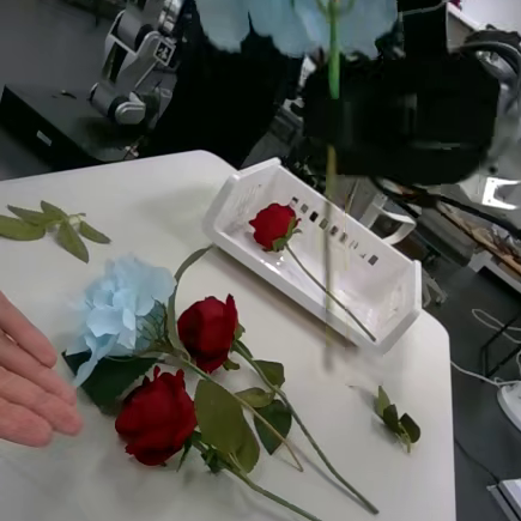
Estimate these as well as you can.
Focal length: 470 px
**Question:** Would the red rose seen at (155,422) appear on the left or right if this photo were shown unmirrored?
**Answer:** Left

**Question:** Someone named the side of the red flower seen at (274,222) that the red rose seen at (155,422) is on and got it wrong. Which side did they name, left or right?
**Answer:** Right

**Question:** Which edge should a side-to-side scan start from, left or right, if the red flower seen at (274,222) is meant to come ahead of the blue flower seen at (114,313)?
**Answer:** Right

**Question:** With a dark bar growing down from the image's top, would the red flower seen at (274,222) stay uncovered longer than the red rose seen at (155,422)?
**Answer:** No

